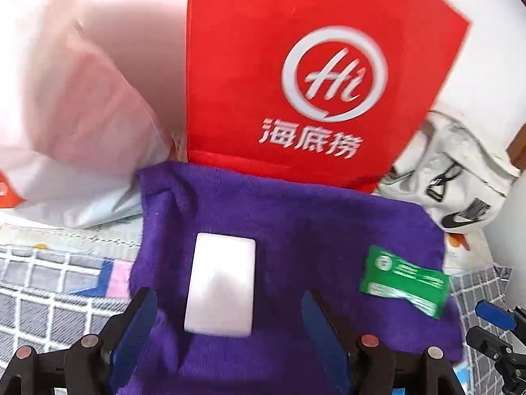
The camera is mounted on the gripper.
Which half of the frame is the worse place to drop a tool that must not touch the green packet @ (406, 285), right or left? right
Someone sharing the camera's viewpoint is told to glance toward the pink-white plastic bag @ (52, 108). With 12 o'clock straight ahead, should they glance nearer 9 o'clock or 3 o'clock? 9 o'clock
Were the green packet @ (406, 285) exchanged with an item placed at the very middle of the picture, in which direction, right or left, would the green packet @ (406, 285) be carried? left
